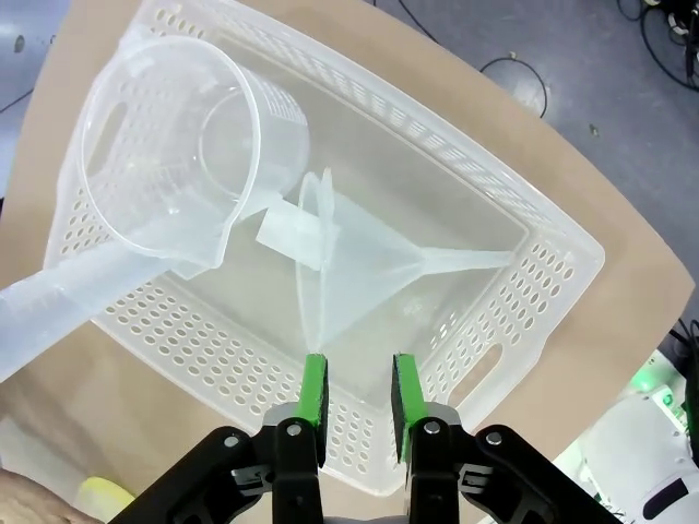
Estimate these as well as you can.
> Which is farther from the spot the photo was taken from, the spot at pixel x=437, y=293 or the spot at pixel x=519, y=20?
the spot at pixel x=519, y=20
> I'm wondering how far the spot at pixel x=519, y=20 is from the spot at pixel x=210, y=284.
about 1152 millimeters
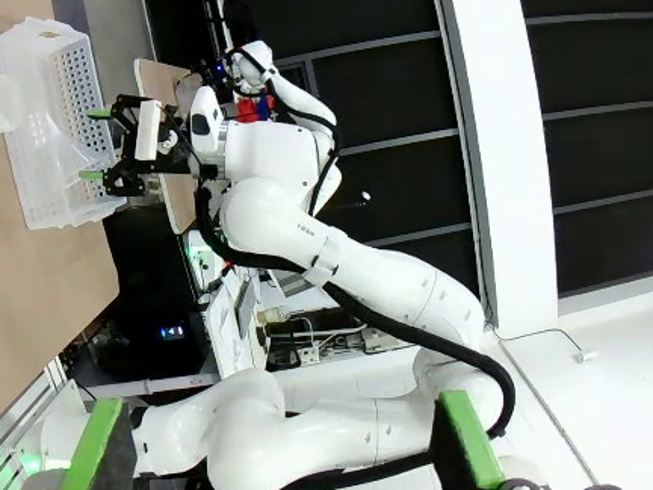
> Which is farther from the spot the photo was taken from, the spot at pixel x=64, y=427 or the spot at pixel x=620, y=156?
the spot at pixel x=620, y=156
> I'm wondering how far the spot at pixel x=68, y=168 is from the spot at pixel x=380, y=197.
about 4379 millimeters
